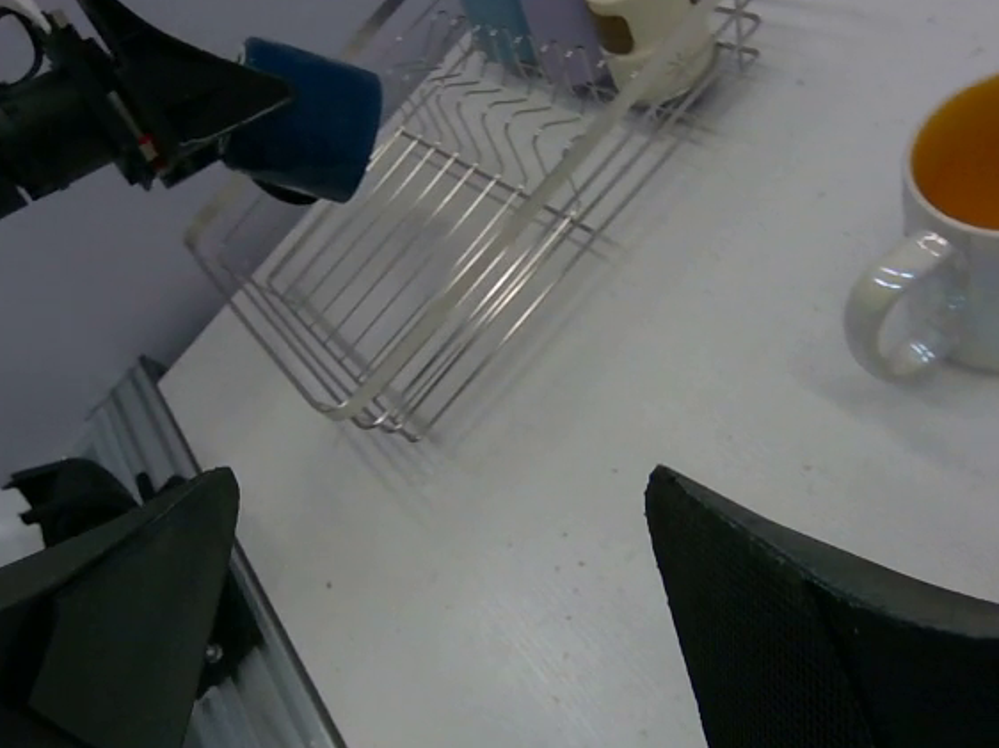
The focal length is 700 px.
Is the target, the cup near (937, 274), left or right of where the fingers are? Right
Compute the depth of the cup near (937, 274) in camera coordinates. In mm, please. Roughly is fine. ~287 mm
